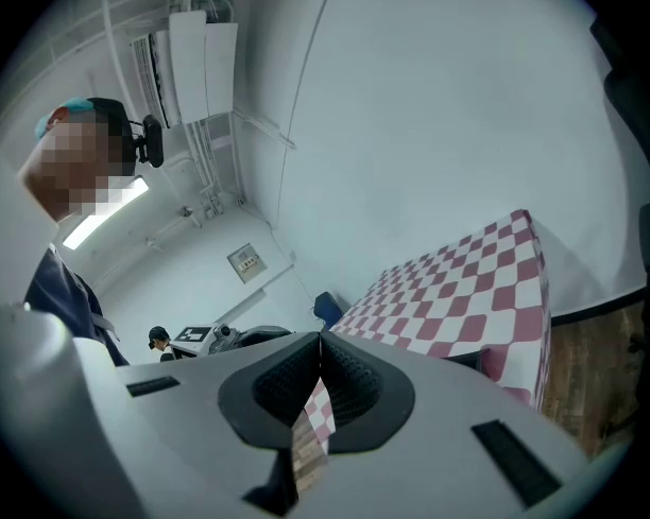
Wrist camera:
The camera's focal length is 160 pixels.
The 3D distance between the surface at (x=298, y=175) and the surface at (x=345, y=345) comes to 1.53 m.
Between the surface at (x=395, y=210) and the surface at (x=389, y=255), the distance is 0.36 m.
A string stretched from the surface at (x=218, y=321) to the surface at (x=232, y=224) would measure 1.64 m.
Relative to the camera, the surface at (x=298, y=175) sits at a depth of 1.35 m.
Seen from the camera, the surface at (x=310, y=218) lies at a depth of 1.63 m.
